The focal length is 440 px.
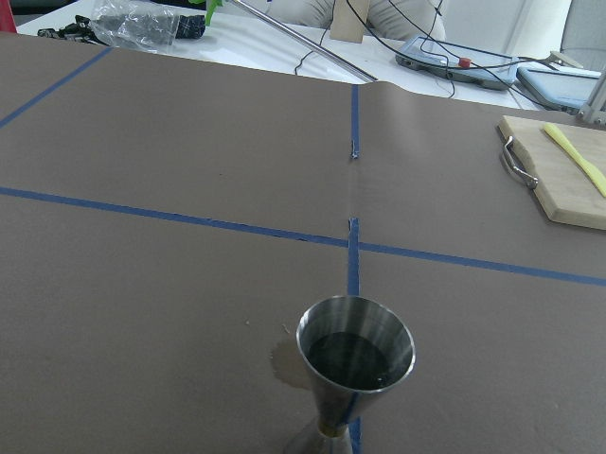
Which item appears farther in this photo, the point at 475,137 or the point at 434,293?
the point at 475,137

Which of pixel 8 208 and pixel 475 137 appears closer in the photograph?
pixel 8 208

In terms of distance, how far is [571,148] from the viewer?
1.857 feet

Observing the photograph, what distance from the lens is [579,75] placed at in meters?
1.17

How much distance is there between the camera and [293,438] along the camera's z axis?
0.26 m

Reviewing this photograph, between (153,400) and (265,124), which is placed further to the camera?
(265,124)

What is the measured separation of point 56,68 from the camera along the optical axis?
63.0 cm

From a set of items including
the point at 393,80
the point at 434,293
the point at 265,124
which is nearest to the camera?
the point at 434,293

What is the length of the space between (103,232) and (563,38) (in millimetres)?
2273

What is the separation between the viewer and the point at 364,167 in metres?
0.51

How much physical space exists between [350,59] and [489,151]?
0.65 meters

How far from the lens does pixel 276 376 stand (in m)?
0.29

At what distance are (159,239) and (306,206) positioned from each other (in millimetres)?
145

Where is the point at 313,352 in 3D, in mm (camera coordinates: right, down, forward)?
(5, 55, 197)

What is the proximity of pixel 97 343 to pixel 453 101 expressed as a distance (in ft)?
2.04

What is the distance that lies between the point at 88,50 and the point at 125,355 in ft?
1.94

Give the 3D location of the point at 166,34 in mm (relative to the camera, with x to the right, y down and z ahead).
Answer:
(-304, -432, 974)

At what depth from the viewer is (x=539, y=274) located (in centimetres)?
40.2

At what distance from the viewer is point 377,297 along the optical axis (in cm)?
35.7

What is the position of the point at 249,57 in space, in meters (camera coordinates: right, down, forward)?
(-0.129, -0.411, 1.050)

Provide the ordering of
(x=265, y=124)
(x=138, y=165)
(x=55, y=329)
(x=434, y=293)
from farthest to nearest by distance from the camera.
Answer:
(x=265, y=124)
(x=138, y=165)
(x=434, y=293)
(x=55, y=329)

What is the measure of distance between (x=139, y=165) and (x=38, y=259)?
0.15 m

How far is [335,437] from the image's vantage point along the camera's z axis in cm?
21.6
